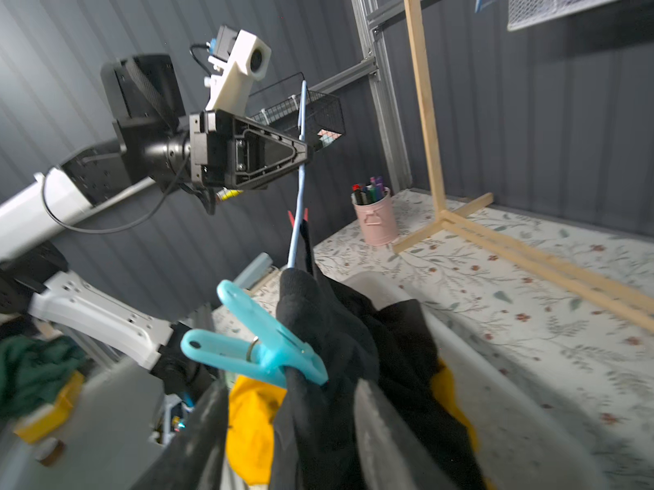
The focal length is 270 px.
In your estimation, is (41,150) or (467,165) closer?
(41,150)

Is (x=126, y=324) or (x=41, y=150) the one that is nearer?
(x=126, y=324)

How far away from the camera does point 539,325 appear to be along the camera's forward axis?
0.45 metres

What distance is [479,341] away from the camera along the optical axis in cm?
45.0

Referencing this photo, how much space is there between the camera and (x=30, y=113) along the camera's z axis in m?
0.49

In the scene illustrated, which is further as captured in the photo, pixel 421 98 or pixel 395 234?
pixel 395 234

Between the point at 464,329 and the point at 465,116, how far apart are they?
472 millimetres

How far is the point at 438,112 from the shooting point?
0.74 meters

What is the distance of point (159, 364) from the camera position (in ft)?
1.40

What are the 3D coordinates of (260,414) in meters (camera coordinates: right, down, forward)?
(-0.082, 0.191, 0.327)

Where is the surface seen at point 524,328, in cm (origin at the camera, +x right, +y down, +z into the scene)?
(28.9, 11.6, 44.7)

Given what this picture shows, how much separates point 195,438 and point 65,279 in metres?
0.49

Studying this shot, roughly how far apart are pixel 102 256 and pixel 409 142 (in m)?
0.90

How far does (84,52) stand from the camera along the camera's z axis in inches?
19.79

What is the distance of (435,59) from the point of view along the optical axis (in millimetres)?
669

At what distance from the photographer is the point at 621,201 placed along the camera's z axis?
0.54 metres

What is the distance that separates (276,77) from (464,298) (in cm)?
63.9

